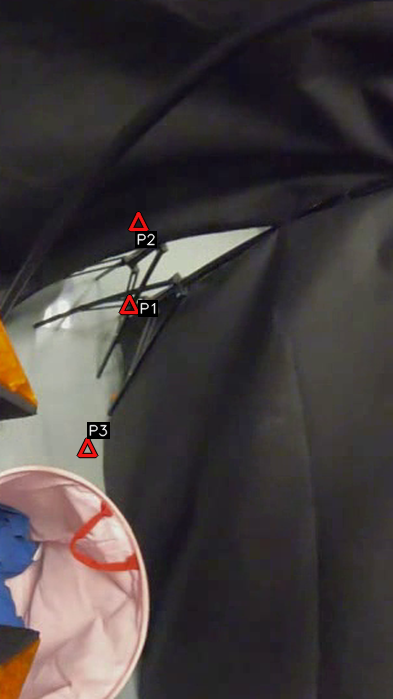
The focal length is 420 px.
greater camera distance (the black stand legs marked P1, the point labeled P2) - The black stand legs marked P1
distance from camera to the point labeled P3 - 104.8 cm
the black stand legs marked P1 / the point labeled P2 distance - 32.6 cm
